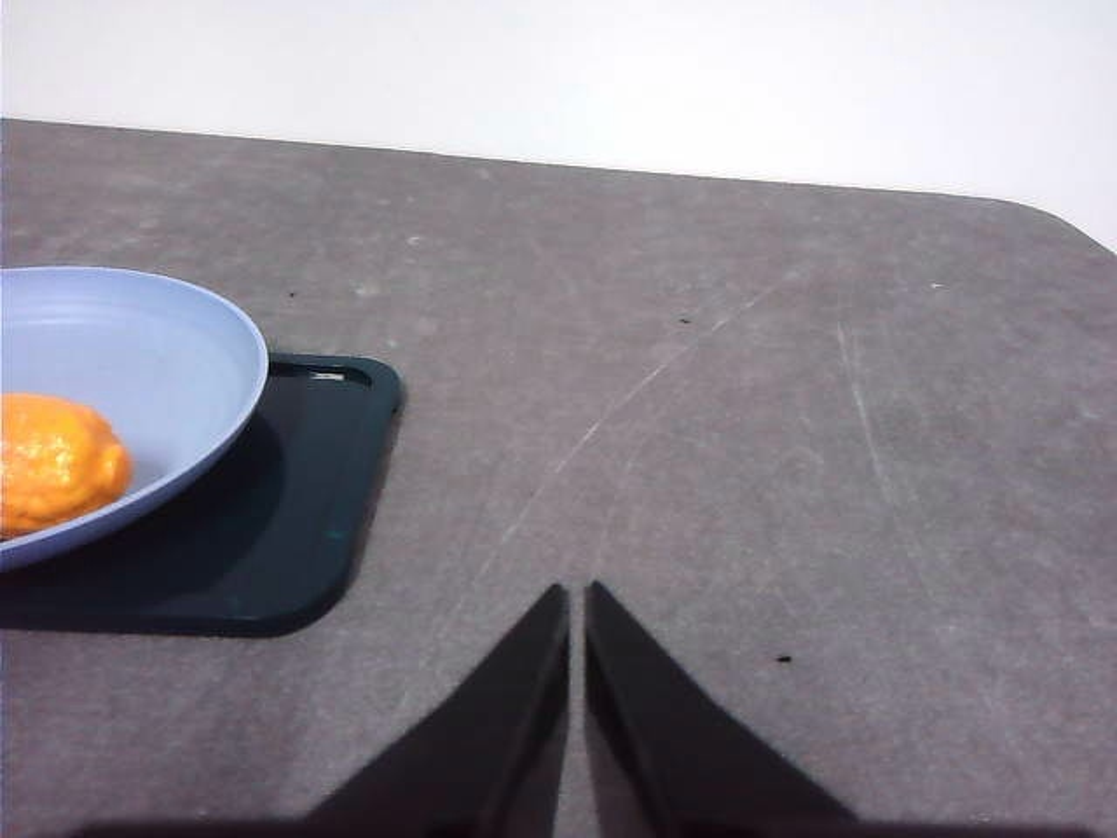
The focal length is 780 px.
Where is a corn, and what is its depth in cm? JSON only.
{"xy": [54, 465], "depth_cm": 24.6}
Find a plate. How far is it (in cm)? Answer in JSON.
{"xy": [142, 358], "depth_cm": 35.9}
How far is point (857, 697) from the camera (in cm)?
25.1
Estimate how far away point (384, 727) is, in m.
0.228
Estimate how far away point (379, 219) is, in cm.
54.8
